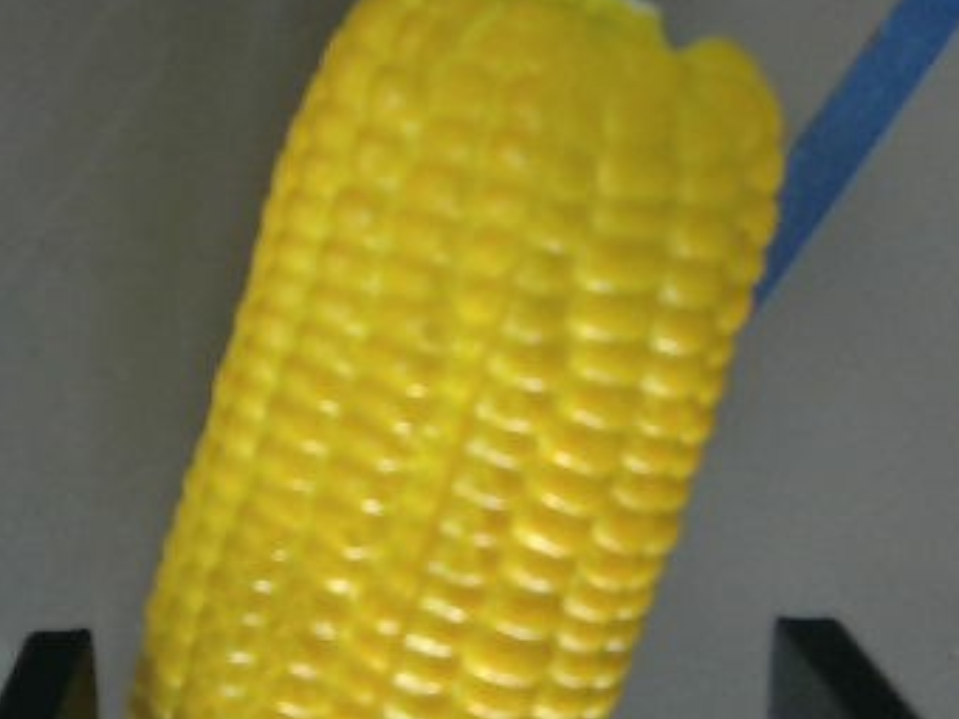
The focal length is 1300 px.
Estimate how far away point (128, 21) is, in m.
0.152
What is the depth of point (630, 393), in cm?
12.0
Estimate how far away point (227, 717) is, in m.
0.128
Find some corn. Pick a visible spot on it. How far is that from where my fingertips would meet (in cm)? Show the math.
Where the fingertips would meet: at (424, 673), depth ~ 16.0 cm
Corn: at (514, 235), depth ~ 11.7 cm
Forward = object depth - fingertip depth = 11.7 - 16.0 = -4.3 cm
Right of the fingertips ~ 0.5 cm
Down from the fingertips ~ -5.5 cm
Straight-line distance = sqrt(forward**2 + right**2 + down**2) = sqrt((-4.3)**2 + 0.5**2 + (-5.5)**2) = 7.0 cm
